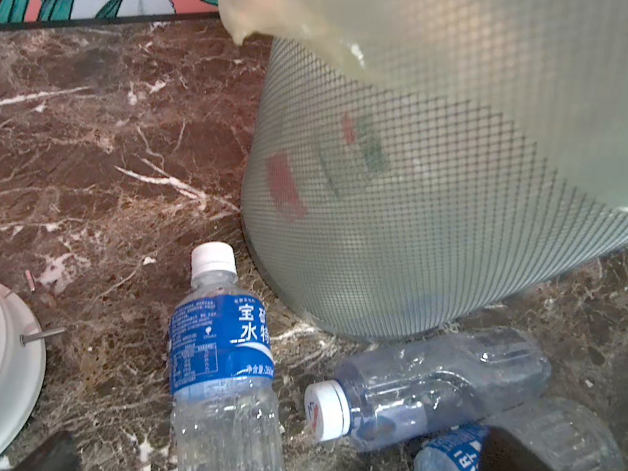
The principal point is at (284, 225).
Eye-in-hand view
1. what's the x/y/z offset of the blue-labelled bottle from the fingertips in millimetres? camera axes: x right, y down, z forward
(-28, 39, 133)
